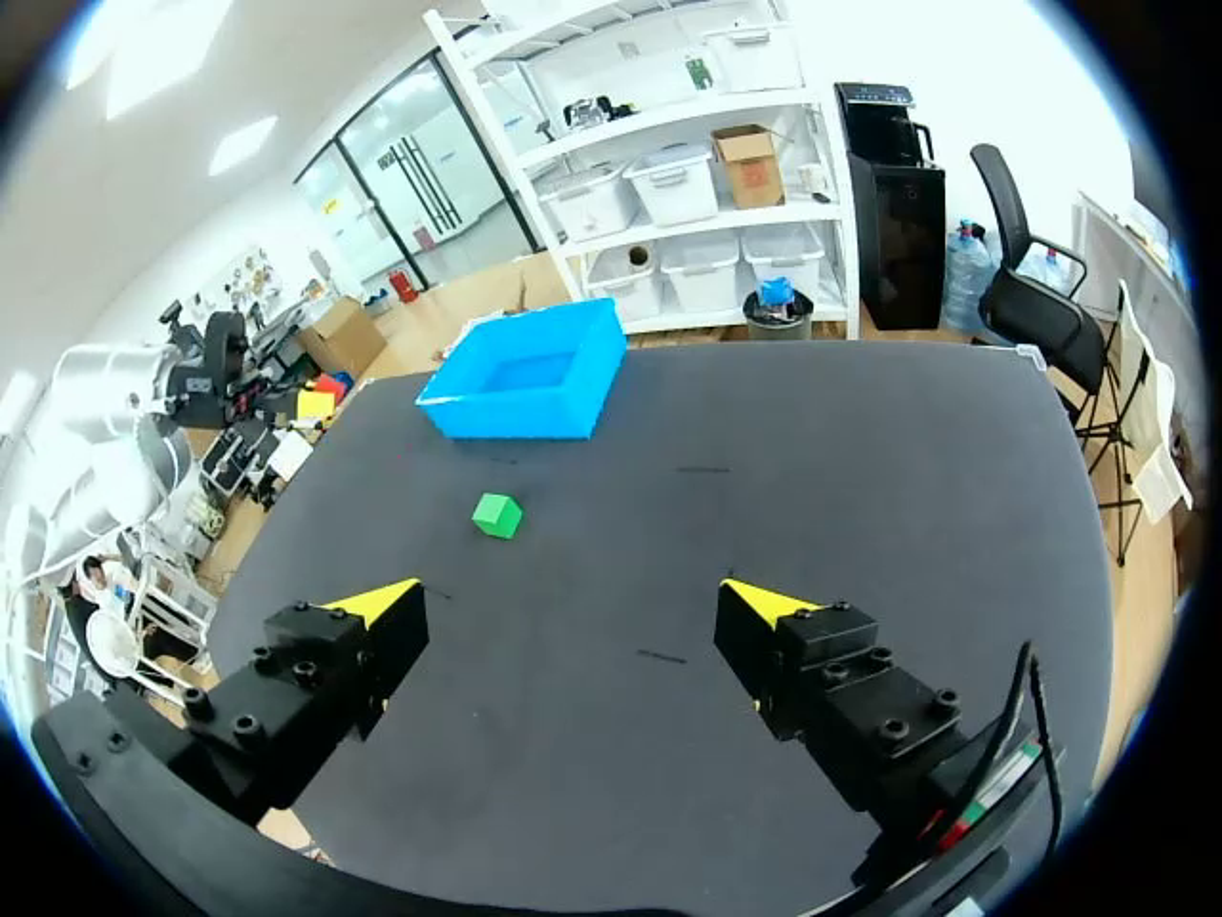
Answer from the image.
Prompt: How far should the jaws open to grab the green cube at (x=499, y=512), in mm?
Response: 45 mm

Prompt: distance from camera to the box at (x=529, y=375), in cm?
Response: 54.0 cm

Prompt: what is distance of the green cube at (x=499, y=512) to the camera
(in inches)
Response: 14.0 in

